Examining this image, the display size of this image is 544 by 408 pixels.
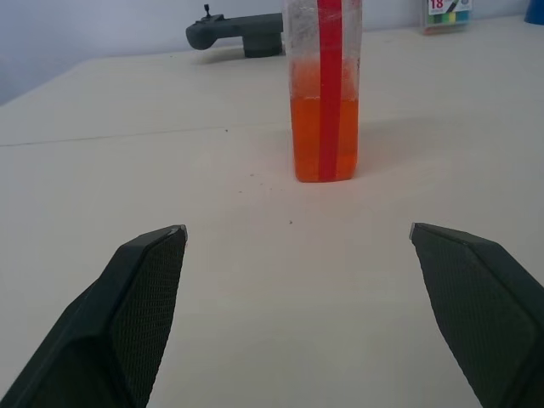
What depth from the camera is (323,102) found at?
0.663ft

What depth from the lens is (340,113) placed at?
20.5 cm

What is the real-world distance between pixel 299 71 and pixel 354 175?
7.6 cm

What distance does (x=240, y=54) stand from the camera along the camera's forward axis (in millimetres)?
552

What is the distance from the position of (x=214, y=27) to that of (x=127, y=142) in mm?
283

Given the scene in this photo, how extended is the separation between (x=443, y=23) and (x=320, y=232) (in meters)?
0.510

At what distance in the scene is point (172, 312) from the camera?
8.7cm

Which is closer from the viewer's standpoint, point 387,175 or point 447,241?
point 447,241

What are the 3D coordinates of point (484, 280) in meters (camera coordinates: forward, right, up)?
(0.069, 0.044, -0.015)

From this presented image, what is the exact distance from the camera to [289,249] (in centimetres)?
17.5

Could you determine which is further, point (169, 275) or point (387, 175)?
point (387, 175)

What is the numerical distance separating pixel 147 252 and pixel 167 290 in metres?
0.014

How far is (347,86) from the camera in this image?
198 millimetres

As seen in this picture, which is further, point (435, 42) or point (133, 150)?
point (435, 42)

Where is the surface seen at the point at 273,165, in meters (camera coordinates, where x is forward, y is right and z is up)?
(0.248, 0.001, 0.030)

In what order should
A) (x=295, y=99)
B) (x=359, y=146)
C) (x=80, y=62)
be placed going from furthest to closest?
1. (x=80, y=62)
2. (x=359, y=146)
3. (x=295, y=99)

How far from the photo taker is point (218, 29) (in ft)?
1.638

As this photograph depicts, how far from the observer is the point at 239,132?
0.301 meters

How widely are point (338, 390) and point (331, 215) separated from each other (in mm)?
103

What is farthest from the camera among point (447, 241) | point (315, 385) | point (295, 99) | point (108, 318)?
point (295, 99)

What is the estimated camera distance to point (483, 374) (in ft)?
0.223

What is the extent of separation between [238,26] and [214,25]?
0.036m

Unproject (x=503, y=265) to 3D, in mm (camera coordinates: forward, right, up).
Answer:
(68, 47, -12)
